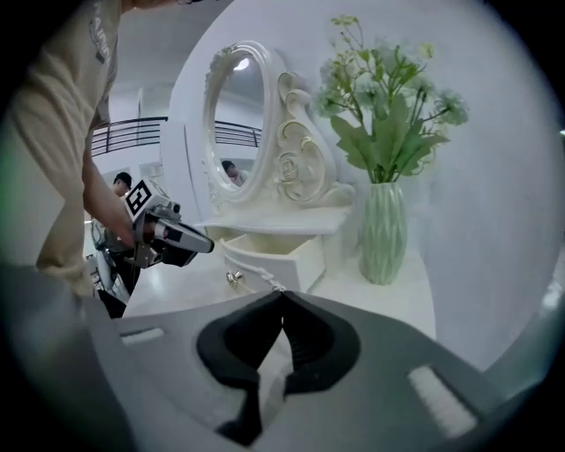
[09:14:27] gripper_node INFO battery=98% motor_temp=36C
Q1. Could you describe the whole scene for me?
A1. A white dressing table with carved decoration stands against a pale wall, with its drawer pulled open and a bouquet in a vase beside it. On the left, a person in a light-coloured top holds a gripper device with a black-and-white marker on it, and another person is visible in the background. The dark jaws of the gripper carrying the camera fill the bottom of the view.

Q2. Now determine: the surface at (241,136) or the surface at (307,230), which is farther from the camera?
A2. Looks like the surface at (241,136).

Q3. Distance of the surface at (255,133) relative to the ribbed green vase at (381,234)?
A3. Best guess: 552 centimetres.

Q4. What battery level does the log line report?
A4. The log line reports a battery level of 98%.

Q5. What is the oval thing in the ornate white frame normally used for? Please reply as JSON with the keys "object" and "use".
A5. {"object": "mirror", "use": "looking at your own reflection, for example while grooming"}

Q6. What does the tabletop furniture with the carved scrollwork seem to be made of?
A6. Probably white-painted wood

Q7. Along the viewing direction, how far away is the ribbed green vase at (381,234)?
A7. Estimated at 13 centimetres.

Q8. which one closer to camera, the surface at (200,199) or the surface at (335,211)?
A8. The surface at (335,211) is the nearer one.

